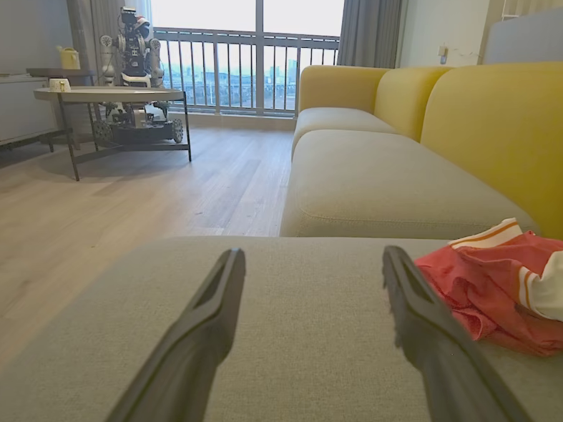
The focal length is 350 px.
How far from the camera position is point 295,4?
3710 millimetres

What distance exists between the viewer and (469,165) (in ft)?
3.719

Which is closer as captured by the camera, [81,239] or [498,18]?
[81,239]

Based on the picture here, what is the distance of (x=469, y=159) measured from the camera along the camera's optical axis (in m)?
1.138

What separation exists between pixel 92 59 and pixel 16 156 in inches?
46.59

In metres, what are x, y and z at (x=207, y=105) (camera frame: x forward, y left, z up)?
(4.124, 0.830, 1.202)

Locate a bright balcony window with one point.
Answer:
[254,26]

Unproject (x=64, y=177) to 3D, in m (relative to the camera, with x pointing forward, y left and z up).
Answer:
(2.054, 1.212, 0.185)

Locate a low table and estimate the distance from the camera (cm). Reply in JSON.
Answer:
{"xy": [107, 93], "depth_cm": 193.4}

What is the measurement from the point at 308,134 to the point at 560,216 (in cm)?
108.1

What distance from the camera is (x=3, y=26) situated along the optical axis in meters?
2.531

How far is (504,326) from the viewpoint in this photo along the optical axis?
0.283 metres

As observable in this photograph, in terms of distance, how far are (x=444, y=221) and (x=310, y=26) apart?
143.67 inches

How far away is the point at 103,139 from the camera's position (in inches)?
105.65

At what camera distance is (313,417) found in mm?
242

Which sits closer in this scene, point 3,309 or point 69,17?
point 3,309

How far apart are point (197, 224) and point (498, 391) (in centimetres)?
148.2

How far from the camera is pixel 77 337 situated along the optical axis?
33.7 centimetres

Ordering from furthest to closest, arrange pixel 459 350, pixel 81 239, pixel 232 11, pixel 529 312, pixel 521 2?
pixel 232 11 > pixel 521 2 > pixel 81 239 > pixel 529 312 > pixel 459 350
